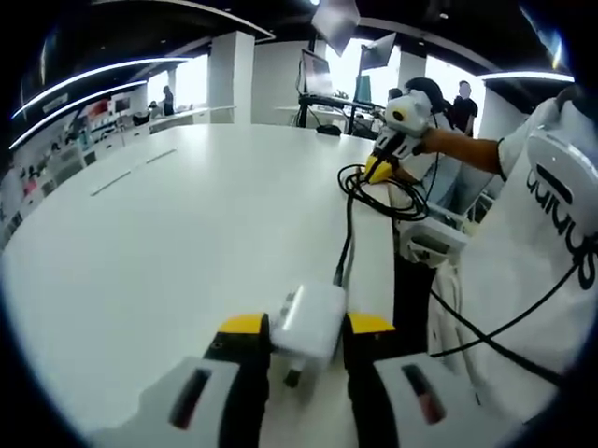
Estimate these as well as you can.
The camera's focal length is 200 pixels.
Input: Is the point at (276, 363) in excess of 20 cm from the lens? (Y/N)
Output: N
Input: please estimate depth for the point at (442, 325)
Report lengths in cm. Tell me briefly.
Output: 20.5 cm from the camera.
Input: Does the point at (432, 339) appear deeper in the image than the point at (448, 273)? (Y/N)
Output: N
